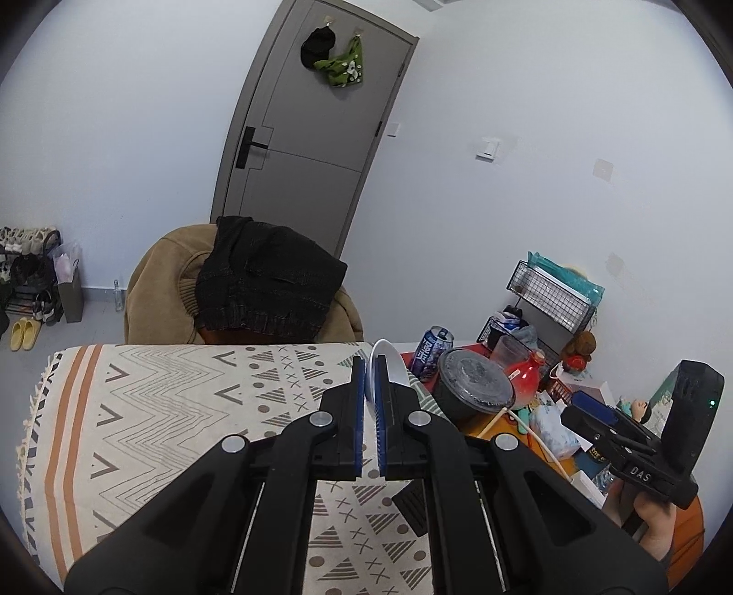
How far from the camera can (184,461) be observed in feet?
0.81

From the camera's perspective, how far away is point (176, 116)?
38.25 inches

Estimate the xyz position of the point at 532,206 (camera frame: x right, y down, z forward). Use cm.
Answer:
(57.5, -30.2, 82.3)

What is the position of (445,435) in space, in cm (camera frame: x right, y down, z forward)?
(2.3, 4.1, 7.2)

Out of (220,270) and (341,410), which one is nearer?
(341,410)

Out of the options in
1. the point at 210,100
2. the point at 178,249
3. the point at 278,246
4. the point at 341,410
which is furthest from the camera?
the point at 210,100

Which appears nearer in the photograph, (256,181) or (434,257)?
(434,257)

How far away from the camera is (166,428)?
273 millimetres

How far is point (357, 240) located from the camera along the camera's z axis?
5.783 ft

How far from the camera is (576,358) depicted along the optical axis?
0.60 meters

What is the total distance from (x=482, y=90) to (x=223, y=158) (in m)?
1.33

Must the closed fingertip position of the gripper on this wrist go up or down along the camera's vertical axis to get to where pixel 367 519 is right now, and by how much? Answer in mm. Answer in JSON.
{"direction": "down", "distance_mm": 252}

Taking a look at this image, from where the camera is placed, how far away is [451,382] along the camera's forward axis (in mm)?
435

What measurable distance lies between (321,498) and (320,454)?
30.3cm

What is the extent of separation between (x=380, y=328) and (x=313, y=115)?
4.135ft

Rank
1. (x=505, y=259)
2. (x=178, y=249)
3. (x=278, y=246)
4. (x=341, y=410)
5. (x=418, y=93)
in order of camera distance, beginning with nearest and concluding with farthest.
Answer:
(x=341, y=410), (x=178, y=249), (x=278, y=246), (x=505, y=259), (x=418, y=93)

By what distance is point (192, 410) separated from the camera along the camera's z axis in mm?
317

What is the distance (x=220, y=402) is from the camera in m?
0.35

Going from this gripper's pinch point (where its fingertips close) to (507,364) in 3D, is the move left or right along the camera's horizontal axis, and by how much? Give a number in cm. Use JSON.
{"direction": "right", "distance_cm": 35.7}

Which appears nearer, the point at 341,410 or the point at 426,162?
the point at 341,410

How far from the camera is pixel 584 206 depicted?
2.155 feet

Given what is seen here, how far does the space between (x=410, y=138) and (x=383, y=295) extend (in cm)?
88.1

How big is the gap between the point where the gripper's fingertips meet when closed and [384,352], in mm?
48

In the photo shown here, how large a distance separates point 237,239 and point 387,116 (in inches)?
58.34

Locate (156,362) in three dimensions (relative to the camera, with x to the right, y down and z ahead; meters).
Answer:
(-0.341, 0.113, 0.356)

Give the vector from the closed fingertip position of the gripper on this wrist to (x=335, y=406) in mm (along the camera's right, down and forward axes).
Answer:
(-10, 4, -41)

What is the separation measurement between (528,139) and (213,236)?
1065 mm
